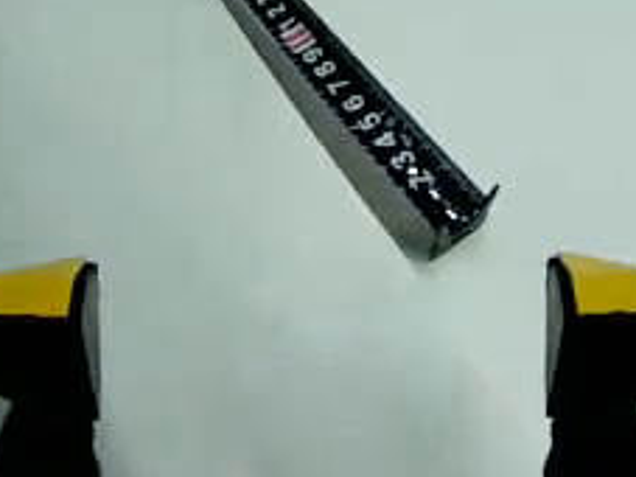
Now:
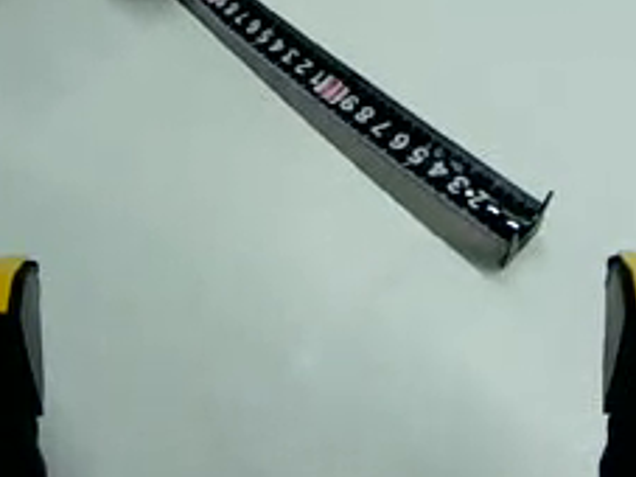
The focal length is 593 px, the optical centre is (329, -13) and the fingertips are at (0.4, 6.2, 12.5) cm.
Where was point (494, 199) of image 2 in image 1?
[436, 182]
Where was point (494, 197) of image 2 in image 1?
[437, 180]
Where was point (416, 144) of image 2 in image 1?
[369, 109]
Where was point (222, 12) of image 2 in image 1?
out of view
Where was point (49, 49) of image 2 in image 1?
out of view
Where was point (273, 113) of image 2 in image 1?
[240, 55]
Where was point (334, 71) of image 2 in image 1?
[305, 19]
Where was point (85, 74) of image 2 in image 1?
out of view
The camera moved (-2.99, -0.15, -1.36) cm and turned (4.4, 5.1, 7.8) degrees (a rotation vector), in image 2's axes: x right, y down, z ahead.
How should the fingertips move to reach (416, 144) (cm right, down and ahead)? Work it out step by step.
In image 1: (369, 109)
Lens distortion: small
Without the rotation = (369, 109) rotated by (-4.4, -5.1, -7.8) degrees = (336, 154)
Shift in x = 336 - 416 = -80 px
Pixels from centre = 336 - 329 = 7 px
Depth = (focal length * move right - pixels from centre * move ahead) / shift = (593 * (-2.99) - 7 * (-1.36)) / (-80) = (-1773.07 - (-9.52)) / (-80) = -1763.55 / (-80) = 22.0 cm
Right of the camera ~ 3.3 cm
Down from the camera ~ 6.0 cm
Offset = (right, down, depth) - fingertips = (3.3, 6.0, 22.0) - (0.4, 6.2, 12.5) = (2.9, -0.2, 9.5) cm
Would the fingertips close on that exact spot? no
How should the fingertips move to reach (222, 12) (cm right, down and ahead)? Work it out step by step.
In image 1: out of view, so can't triangulate
Depth by eye ~ 30.0 cm
Right of the camera = (x - centre x) * depth / focal length = (222 - 329) * 30.0 / 593 = -5.4 cm
Down from the camera = (y - centre y) * depth / focal length = (12 - (-13)) * 30.0 / 593 = 1.3 cm
Offset = (right, down, depth) - fingertips = (-5.4, 1.3, 30.0) - (0.4, 6.2, 12.5) = (-5.8, -4.9, 17.5) cm
Would the fingertips close on that exact spot? no
